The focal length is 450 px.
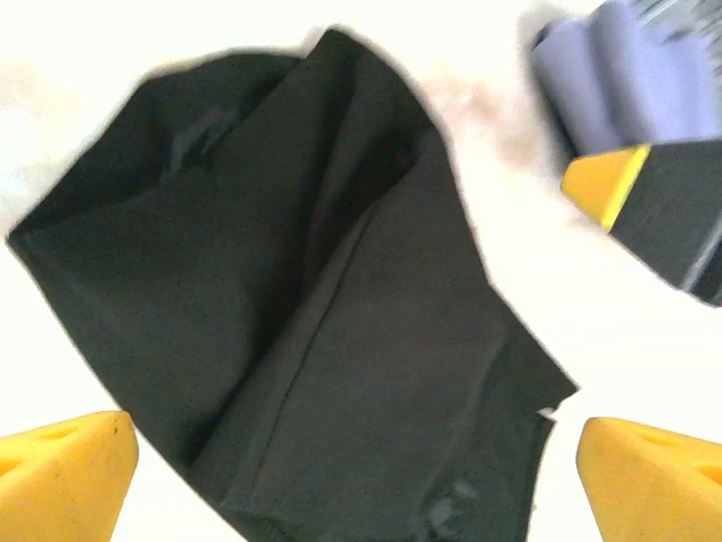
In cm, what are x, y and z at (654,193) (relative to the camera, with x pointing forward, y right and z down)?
(16.6, 11.4, -3.1)

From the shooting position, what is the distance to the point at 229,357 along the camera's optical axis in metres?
0.266

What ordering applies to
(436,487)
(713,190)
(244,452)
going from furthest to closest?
1. (436,487)
2. (244,452)
3. (713,190)

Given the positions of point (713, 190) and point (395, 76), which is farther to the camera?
point (395, 76)

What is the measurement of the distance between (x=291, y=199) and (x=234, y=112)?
0.236ft

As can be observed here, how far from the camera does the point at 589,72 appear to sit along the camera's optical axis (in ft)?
1.395

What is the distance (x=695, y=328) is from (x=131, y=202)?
585mm

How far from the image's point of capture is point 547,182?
44.3cm

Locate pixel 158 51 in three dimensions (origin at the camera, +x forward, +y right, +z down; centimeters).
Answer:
(29.7, -13.2, -15.1)

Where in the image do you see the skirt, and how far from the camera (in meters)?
(317, 329), 0.284 meters

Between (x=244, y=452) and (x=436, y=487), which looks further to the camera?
(x=436, y=487)

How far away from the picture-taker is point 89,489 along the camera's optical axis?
0.080 m

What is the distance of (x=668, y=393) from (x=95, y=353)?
0.520 m

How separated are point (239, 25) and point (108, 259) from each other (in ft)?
0.664

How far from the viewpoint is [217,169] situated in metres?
0.284

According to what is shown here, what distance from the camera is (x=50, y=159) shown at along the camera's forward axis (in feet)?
0.834

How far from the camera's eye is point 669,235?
0.164m

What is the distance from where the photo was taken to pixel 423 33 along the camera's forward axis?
0.414 meters
